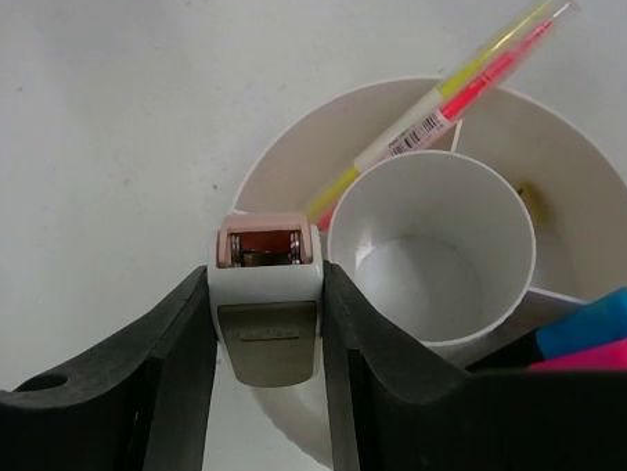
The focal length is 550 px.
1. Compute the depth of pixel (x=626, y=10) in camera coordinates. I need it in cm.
The camera sees pixel (x=626, y=10) at a depth of 30.9 centimetres.
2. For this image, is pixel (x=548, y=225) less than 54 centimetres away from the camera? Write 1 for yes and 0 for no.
1
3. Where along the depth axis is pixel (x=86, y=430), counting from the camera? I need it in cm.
Seen from the camera, pixel (x=86, y=430) lies at a depth of 3.2 centimetres.
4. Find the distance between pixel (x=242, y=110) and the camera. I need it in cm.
Along the camera's viewing axis, pixel (x=242, y=110) is 32.5 centimetres out.
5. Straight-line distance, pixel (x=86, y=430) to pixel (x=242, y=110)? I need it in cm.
The real-world distance between pixel (x=86, y=430) and pixel (x=242, y=110) is approximately 30.7 centimetres.
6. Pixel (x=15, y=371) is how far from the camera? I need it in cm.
Pixel (x=15, y=371) lies at roughly 29.8 centimetres from the camera.
